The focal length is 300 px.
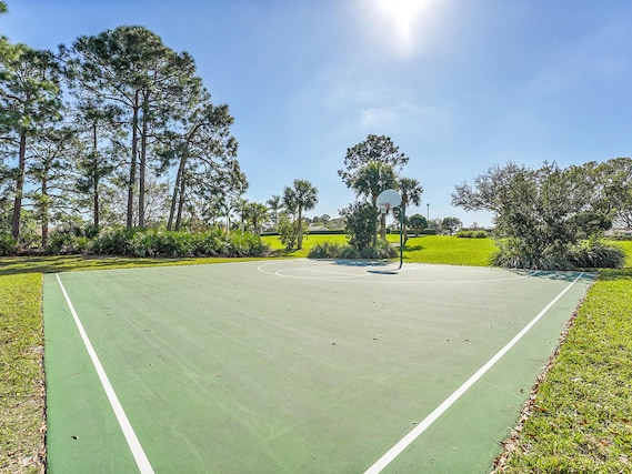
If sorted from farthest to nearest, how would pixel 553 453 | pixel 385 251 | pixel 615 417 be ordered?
pixel 385 251
pixel 615 417
pixel 553 453

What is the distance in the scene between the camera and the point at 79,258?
14.7m

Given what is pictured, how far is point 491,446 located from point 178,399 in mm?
2241

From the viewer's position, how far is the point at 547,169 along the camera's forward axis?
13040 mm

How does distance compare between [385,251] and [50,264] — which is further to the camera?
[385,251]

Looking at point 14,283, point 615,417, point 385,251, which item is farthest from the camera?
point 385,251

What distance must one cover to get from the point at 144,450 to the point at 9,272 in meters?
12.3

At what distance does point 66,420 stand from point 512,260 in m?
14.5

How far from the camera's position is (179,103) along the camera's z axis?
20706 millimetres

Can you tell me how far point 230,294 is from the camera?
6.48 metres

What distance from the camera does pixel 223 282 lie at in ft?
26.8

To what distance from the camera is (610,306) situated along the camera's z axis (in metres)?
5.47

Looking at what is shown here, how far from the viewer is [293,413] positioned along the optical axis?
217cm

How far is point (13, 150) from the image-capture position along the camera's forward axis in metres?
17.6

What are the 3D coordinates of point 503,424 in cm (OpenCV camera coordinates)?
(129, 129, 206)

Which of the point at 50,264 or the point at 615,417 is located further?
the point at 50,264

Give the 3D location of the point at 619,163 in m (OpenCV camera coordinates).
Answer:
(29.26, -7.08, 29.23)

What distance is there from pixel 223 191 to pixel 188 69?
8.81 metres

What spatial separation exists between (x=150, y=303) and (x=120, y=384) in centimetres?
332

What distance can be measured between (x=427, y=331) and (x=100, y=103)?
23.9 meters

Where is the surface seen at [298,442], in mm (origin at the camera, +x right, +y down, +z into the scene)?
(-112, 1278, 1846)

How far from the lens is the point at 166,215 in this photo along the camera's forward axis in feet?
107

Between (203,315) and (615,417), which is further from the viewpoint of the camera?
(203,315)
